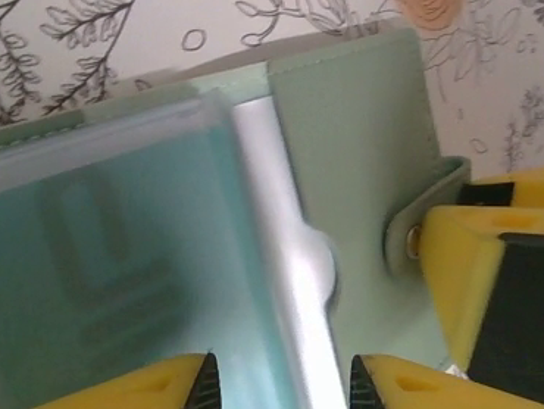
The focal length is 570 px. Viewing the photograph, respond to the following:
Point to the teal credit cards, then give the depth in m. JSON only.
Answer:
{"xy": [91, 261], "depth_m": 0.109}

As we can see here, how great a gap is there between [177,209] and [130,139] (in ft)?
0.06

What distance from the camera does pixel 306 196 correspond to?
14.0cm

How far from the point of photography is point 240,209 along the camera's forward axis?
129 millimetres

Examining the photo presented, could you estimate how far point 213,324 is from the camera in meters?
0.12

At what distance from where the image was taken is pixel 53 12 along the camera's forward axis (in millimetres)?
106

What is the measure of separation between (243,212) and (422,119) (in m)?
0.07

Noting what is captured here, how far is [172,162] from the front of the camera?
118 mm

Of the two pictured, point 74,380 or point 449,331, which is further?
point 449,331

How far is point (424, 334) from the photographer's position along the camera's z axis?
0.17m

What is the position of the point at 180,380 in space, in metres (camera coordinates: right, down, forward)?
(-0.013, 0.025, 0.082)

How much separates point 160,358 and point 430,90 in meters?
0.11

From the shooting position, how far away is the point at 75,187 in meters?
0.11

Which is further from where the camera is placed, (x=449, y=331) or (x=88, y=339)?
(x=449, y=331)

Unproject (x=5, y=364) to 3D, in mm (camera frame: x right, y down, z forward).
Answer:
(-47, 28, 101)

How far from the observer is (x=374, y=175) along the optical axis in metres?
0.16

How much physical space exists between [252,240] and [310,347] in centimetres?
3.2

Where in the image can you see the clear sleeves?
(130, 244)

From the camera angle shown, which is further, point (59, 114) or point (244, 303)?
point (244, 303)
